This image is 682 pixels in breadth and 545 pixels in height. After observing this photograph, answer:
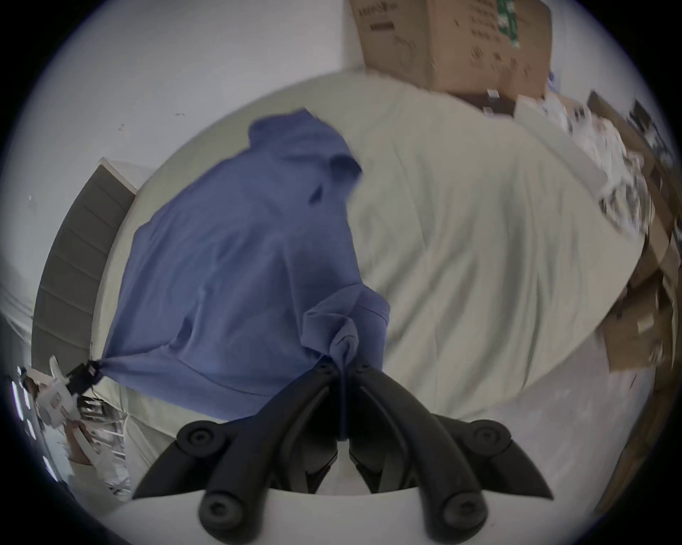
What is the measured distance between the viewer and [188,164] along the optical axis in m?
0.479

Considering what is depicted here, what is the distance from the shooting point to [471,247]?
0.567 ft

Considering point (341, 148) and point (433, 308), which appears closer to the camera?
point (433, 308)

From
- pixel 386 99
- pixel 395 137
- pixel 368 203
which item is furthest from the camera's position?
pixel 386 99

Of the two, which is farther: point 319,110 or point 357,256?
point 319,110

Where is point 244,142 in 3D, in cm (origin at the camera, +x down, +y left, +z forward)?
(-32.8, 24.0, 40.0)

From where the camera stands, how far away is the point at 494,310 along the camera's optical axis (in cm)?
14.4

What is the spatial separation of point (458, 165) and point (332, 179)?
0.585 ft

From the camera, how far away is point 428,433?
4.5 cm

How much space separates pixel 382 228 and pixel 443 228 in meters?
0.065

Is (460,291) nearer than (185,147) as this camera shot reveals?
Yes

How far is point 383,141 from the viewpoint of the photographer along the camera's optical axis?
27.2cm

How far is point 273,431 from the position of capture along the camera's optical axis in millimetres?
48

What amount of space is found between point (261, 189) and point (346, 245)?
181 millimetres

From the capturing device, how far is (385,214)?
0.212m

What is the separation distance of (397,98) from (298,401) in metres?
0.562

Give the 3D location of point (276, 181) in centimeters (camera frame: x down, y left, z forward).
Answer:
(-13.9, 9.8, 27.8)

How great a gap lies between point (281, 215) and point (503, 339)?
0.282m

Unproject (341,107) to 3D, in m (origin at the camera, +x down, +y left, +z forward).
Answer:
(-0.387, -0.002, 0.368)

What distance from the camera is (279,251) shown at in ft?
0.753

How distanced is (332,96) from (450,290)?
1.909ft

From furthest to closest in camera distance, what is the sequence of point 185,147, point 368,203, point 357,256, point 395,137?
point 185,147, point 395,137, point 368,203, point 357,256

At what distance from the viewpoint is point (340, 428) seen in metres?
0.084
